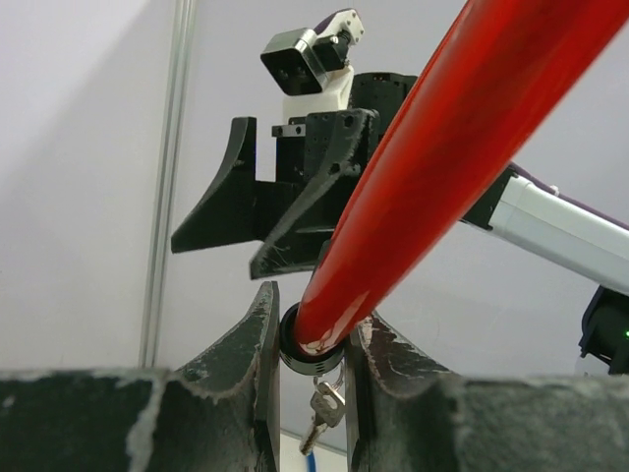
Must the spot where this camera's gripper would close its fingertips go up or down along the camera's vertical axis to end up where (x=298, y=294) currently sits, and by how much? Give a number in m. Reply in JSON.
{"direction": "down", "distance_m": 0.100}

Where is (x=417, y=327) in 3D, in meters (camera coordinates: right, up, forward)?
(0.191, -0.171, 0.786)

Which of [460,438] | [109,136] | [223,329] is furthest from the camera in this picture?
[223,329]

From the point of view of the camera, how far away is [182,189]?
0.93 meters

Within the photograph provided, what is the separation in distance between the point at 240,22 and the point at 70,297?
2.031 feet

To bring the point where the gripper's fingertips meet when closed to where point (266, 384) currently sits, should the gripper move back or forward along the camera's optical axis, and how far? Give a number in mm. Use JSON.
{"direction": "back", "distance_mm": 84}

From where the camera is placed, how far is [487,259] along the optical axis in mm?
737

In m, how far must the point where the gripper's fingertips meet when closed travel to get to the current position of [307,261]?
0.11

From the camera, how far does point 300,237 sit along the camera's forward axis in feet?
0.83

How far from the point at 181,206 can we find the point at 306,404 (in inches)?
19.37

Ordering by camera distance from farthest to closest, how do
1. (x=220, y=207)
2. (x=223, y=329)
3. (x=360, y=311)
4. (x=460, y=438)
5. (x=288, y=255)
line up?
(x=223, y=329), (x=220, y=207), (x=288, y=255), (x=360, y=311), (x=460, y=438)

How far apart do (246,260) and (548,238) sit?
628 millimetres

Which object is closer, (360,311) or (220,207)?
(360,311)

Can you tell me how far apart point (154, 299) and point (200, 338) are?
0.451 ft

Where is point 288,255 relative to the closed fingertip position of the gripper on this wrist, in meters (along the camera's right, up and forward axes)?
(-0.016, 0.008, 0.098)

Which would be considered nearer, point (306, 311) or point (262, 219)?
point (306, 311)

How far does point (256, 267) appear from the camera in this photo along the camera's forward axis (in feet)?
0.77

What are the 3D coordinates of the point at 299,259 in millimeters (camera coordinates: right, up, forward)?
(-9, -14, 253)

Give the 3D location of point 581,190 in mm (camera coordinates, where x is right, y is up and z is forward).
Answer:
(438, 75, 684)

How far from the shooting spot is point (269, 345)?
0.293 feet

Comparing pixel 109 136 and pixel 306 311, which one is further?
pixel 109 136

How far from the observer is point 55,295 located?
2.421 feet

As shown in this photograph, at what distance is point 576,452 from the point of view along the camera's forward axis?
3.0 centimetres

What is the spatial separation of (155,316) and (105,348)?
0.13 metres

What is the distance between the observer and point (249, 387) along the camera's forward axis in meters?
0.06

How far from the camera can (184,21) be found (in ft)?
2.85

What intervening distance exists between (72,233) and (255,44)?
0.49 meters
